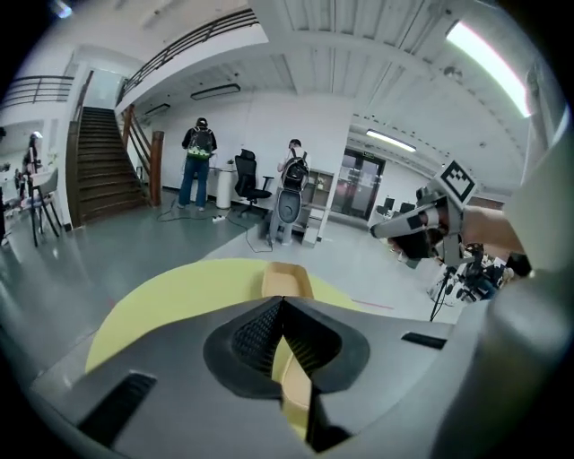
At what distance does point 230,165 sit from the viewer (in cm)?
220.4

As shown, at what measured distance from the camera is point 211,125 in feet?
7.59

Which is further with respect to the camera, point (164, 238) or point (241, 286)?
point (164, 238)

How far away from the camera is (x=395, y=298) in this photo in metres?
1.34

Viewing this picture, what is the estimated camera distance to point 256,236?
2020mm

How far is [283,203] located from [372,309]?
1636 mm

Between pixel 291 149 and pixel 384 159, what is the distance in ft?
13.39

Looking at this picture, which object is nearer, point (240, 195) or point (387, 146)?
point (240, 195)

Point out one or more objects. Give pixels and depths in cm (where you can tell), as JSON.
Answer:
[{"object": "container", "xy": [288, 280], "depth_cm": 38.3}, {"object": "office chair", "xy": [249, 184]}, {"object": "staircase", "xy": [98, 170]}]

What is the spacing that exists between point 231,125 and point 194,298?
10.336 ft

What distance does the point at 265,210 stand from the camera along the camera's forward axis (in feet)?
8.60

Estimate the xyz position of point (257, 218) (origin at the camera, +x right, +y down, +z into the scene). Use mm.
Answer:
(-431, -199, 2238)

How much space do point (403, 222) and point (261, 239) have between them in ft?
6.78

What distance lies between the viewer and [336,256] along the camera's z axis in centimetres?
211.7

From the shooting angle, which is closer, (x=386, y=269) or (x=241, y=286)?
(x=241, y=286)

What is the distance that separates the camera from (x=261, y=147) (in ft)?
7.56

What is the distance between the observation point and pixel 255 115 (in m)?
2.11

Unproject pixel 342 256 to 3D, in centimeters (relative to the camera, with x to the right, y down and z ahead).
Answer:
(99.5, 45.6, 215.8)
